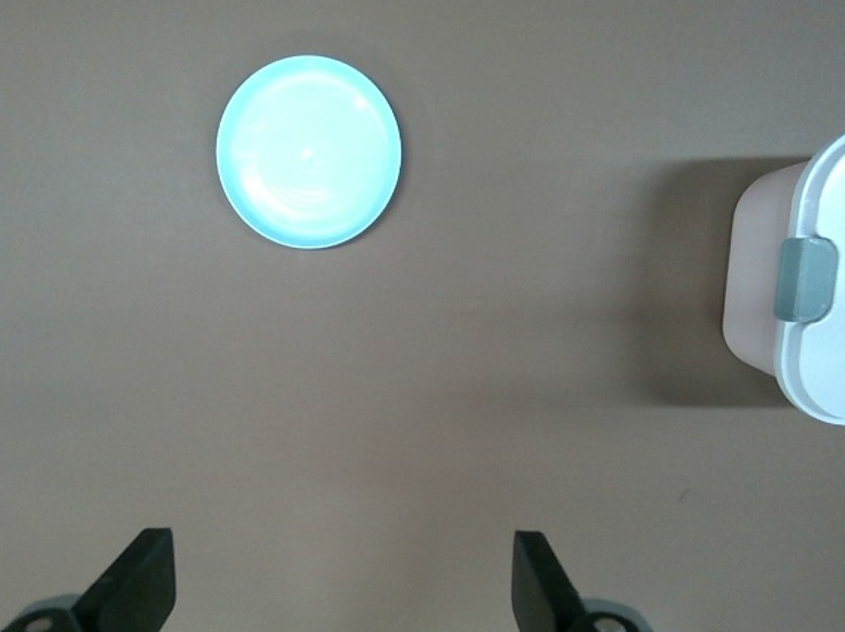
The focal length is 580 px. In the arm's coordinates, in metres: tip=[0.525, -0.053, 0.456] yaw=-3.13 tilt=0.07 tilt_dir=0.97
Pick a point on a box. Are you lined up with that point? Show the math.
Box: pixel (802, 290)
Spot straight below the gripper: (387, 341)
Offset right in the image ≈ 0.326 m
Offset up in the image ≈ 0.056 m
Image right, in the arm's axes = (cos(yaw), sin(yaw)) = (cos(-3.13), sin(-3.13)) = (-1.000, -0.012)
Image up, in the arm's axes = (-sin(yaw), cos(yaw)) = (0.012, -1.000)
Move = offset right · image right + offset up · image up = 0.326 · (-1.000, -0.012) + 0.056 · (0.012, -1.000) = (-0.325, -0.060) m
Goal = tip + move = (0.525, -0.053) + (-0.325, -0.060) = (0.200, -0.113) m
Distance to move = √((-0.325)² + (-0.060)²) = 0.330 m
Lined up (within 0.02 m)? 0.330 ≥ 0.02, so no
